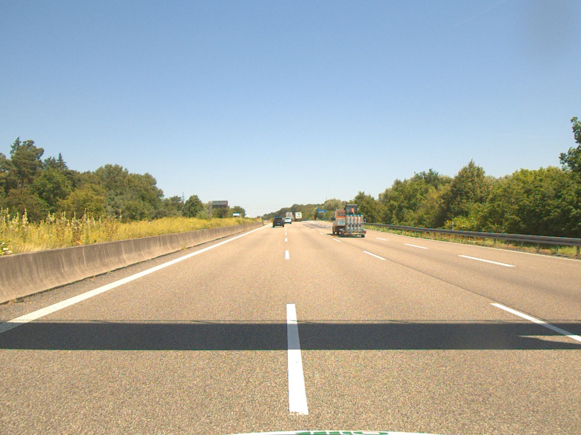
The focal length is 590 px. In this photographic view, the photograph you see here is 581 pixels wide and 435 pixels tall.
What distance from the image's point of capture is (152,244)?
22.1 m

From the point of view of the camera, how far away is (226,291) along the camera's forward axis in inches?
485

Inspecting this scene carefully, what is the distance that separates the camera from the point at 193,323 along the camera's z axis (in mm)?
8658

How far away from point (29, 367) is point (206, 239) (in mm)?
30171

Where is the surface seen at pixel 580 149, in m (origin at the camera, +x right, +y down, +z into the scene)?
(18.11, -4.06, 36.01)

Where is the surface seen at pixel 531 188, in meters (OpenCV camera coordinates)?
(15.35, -1.75, 36.86)

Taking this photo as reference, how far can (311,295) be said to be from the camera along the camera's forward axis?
11770mm

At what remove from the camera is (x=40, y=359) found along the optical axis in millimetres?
6492

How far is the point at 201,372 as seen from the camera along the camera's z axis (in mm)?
5938

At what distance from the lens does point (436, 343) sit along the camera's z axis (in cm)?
729

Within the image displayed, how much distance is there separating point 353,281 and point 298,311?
503 cm

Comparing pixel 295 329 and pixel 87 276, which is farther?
pixel 87 276

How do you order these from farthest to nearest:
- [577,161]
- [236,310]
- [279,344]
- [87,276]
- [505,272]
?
[577,161], [505,272], [87,276], [236,310], [279,344]

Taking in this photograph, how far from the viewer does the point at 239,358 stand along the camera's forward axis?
6414 mm

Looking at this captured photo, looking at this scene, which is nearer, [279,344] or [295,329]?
[279,344]

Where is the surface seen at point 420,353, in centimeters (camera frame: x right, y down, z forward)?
(148, 148, 663)

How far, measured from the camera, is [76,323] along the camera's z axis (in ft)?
28.0

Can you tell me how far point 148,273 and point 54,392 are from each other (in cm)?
1140

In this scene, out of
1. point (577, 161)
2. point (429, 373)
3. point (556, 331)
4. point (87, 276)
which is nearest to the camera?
point (429, 373)

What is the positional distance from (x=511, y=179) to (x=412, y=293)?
3563 cm

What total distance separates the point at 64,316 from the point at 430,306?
6.12m

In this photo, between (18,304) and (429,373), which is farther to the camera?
(18,304)

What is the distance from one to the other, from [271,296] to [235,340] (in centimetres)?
430
